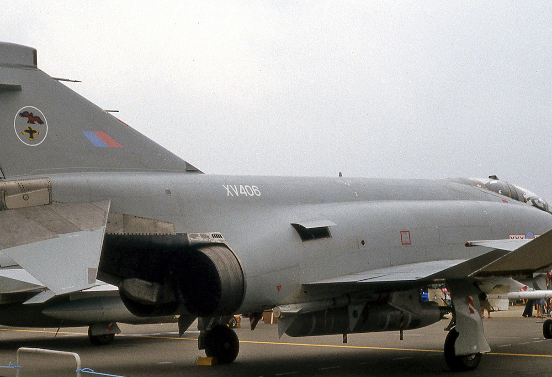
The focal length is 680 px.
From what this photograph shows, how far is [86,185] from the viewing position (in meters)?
8.27

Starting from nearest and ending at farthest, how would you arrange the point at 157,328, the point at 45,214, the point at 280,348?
the point at 45,214 → the point at 280,348 → the point at 157,328

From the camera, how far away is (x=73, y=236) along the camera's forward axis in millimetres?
6842

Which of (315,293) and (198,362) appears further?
(198,362)

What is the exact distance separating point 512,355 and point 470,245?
2.06m

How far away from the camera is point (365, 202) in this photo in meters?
11.2

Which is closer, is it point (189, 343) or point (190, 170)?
point (190, 170)

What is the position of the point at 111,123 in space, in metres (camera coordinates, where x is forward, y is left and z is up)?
(9.09, 2.22, 0.88)

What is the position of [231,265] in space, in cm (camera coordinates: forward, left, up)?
(878, 57, -101)

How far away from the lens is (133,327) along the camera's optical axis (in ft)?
76.3

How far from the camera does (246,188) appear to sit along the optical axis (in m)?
10.0

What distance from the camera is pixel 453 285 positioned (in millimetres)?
9627

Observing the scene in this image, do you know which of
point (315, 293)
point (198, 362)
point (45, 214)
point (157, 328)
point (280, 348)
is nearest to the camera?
point (45, 214)

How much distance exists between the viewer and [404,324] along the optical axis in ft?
33.9

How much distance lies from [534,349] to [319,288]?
5.06 m

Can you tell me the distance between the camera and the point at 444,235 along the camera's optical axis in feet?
37.0

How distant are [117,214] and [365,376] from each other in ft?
13.9

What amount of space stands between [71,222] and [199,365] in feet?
16.1

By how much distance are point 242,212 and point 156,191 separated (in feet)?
4.59

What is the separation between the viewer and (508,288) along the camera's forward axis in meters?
10.2

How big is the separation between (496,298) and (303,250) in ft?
10.7

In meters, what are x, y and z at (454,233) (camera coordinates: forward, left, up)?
(11.40, -3.00, -0.76)

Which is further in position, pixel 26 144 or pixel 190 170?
pixel 190 170
